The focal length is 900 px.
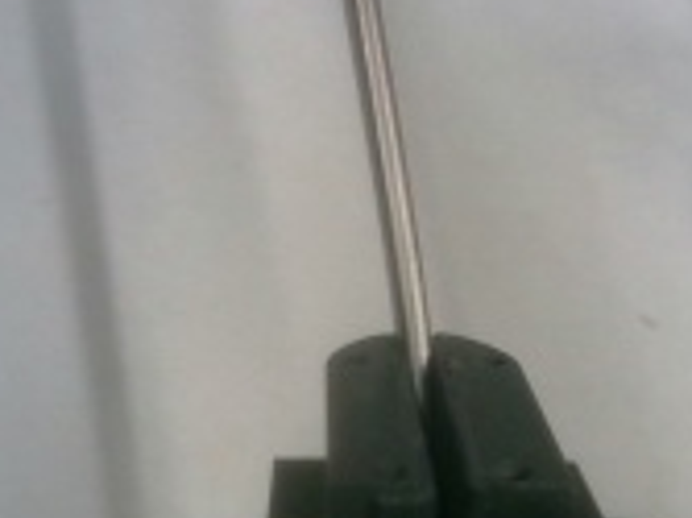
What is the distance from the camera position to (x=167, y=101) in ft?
0.64

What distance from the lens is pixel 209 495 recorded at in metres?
0.16

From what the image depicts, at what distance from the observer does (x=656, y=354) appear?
0.20m

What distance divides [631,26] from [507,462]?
0.20m

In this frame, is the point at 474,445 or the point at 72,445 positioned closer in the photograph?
the point at 474,445

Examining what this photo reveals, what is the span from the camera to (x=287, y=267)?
187 millimetres

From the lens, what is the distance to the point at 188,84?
0.649 feet

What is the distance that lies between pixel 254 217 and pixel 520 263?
0.200 feet

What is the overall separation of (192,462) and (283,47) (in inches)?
3.84

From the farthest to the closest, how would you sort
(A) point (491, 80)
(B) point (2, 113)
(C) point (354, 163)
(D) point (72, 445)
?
1. (A) point (491, 80)
2. (C) point (354, 163)
3. (B) point (2, 113)
4. (D) point (72, 445)

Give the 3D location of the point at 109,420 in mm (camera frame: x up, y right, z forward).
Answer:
(-30, -43, 163)

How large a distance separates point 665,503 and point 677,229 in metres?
0.07

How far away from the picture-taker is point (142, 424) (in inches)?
6.47

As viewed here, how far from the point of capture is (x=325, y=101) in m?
0.21

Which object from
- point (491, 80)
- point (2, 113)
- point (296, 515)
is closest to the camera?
point (296, 515)

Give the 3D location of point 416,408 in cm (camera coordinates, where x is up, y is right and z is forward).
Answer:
(-1.5, 0.7, 8.8)

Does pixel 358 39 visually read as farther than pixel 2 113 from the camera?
Yes

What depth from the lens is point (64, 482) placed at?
0.16 metres

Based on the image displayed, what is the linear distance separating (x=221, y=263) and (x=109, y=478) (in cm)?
4.9

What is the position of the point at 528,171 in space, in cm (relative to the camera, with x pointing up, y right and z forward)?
(2.0, 4.3, 21.6)

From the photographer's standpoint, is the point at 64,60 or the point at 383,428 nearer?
the point at 383,428

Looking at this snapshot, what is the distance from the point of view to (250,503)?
0.539 ft

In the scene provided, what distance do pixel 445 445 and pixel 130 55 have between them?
14.0 cm
